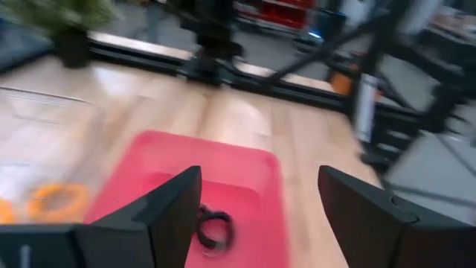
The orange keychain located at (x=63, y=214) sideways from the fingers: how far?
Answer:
Left: 21.5 cm
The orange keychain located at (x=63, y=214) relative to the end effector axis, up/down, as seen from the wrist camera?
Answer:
Down: 12.4 cm
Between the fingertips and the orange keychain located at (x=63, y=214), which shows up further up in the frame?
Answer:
The fingertips
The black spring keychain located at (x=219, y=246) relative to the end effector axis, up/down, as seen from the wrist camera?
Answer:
Down: 16.1 cm
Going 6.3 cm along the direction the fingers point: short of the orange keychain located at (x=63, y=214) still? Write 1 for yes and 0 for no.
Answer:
1
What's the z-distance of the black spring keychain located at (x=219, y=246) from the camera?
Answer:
27.9 cm
